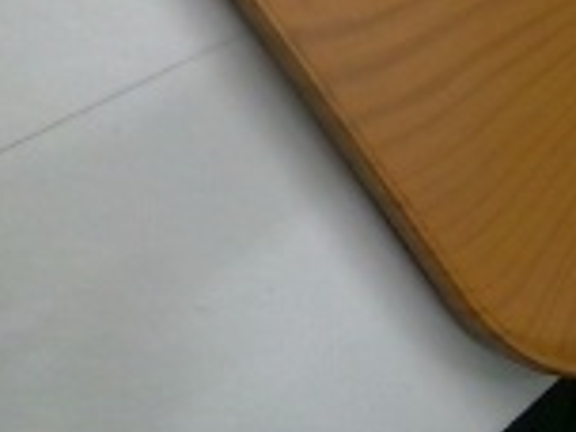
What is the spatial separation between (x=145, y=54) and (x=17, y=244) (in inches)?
2.08

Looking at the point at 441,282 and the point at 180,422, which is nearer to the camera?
the point at 180,422

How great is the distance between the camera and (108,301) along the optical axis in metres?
0.164

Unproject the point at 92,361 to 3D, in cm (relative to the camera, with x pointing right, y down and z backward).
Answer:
(-3.8, 2.8, -16.0)

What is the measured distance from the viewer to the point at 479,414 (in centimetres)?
18.5

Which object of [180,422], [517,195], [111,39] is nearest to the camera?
[180,422]

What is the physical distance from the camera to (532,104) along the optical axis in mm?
214

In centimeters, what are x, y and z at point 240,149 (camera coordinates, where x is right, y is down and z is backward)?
(-1.1, -1.5, -18.6)

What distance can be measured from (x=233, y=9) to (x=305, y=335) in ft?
0.261

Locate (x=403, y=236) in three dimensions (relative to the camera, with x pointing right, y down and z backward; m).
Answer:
(0.025, 0.004, -0.188)

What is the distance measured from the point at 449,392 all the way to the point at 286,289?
0.137 feet

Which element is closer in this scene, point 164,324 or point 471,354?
point 164,324

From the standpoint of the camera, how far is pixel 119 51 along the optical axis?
18.3 centimetres

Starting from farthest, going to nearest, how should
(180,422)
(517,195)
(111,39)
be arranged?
(517,195)
(111,39)
(180,422)

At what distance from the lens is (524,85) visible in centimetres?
21.5

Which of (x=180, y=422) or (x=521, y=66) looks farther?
(x=521, y=66)

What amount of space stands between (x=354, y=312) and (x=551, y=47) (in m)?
0.096

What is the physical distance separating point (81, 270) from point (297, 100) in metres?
0.066

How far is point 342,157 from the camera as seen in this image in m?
0.194

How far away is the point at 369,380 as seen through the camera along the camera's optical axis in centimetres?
17.9

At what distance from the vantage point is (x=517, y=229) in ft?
0.658

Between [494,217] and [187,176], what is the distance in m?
0.074

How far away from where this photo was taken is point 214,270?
6.85 inches
